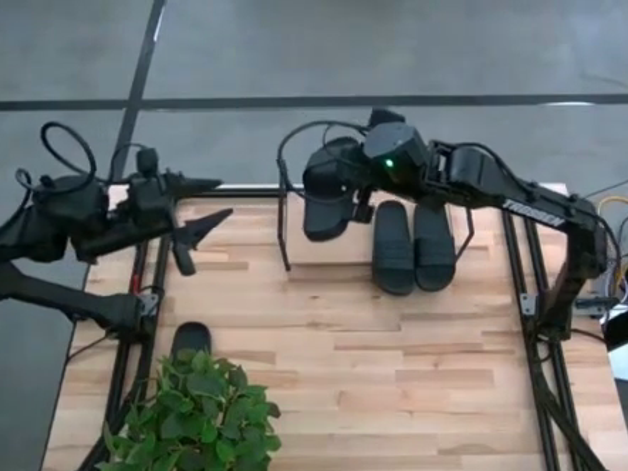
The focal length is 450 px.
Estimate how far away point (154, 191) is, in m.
0.57
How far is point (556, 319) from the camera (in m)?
0.89
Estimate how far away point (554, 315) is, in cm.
88.4
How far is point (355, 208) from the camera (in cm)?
72.6
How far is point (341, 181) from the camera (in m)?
0.67
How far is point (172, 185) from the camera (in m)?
0.65
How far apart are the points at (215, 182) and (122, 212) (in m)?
0.13
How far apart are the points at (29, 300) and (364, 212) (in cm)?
61.4
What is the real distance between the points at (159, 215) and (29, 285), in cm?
38.6
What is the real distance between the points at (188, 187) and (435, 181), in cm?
34.6
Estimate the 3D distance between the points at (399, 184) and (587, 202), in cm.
26.4
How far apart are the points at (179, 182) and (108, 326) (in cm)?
41.5
